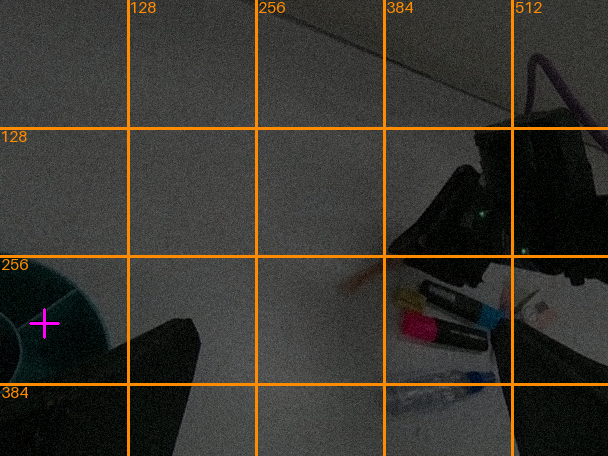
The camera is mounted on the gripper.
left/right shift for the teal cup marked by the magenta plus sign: 19.3 cm left
